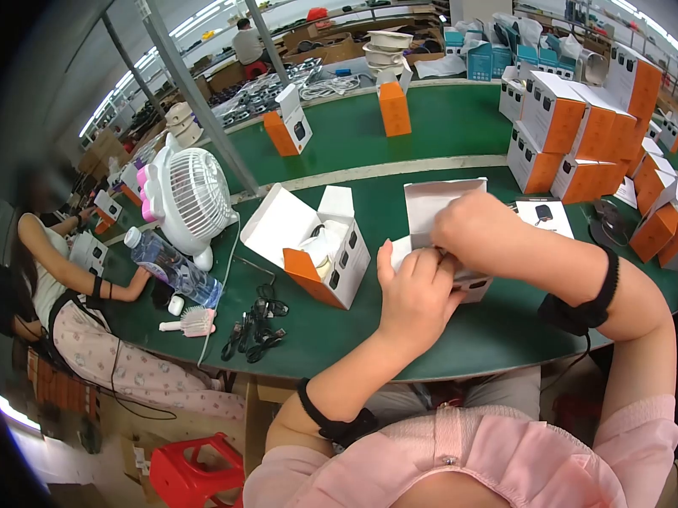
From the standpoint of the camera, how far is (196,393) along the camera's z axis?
0.691 m

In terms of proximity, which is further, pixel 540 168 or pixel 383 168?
pixel 383 168

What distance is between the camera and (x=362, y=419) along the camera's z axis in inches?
12.07

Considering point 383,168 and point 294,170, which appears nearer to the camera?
point 383,168

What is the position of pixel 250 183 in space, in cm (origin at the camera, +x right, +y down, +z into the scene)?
(-20.8, -16.2, 56.8)

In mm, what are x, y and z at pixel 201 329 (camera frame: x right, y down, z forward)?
(-280, 147, 456)

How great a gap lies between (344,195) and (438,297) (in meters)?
0.185

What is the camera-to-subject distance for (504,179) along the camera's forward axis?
0.591 meters

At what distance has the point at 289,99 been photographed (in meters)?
0.548

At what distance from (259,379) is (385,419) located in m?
0.502

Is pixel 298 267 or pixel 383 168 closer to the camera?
pixel 298 267

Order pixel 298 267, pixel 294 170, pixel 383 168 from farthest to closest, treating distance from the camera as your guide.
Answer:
pixel 294 170 → pixel 383 168 → pixel 298 267

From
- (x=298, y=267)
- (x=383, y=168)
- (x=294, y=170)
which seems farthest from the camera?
(x=294, y=170)

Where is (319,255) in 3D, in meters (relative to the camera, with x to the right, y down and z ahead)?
(-0.025, 0.002, 0.330)

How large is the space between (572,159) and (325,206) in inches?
17.01

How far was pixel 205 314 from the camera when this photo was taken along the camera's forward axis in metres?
0.462

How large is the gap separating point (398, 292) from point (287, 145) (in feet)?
1.770

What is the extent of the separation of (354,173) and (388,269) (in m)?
0.327

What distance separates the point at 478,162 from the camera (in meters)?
0.472

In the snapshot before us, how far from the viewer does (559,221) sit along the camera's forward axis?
1.107 ft

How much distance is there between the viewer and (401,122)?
55.3 centimetres

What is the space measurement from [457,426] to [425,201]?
0.255 m

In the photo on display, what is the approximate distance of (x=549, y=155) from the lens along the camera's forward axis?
309 millimetres
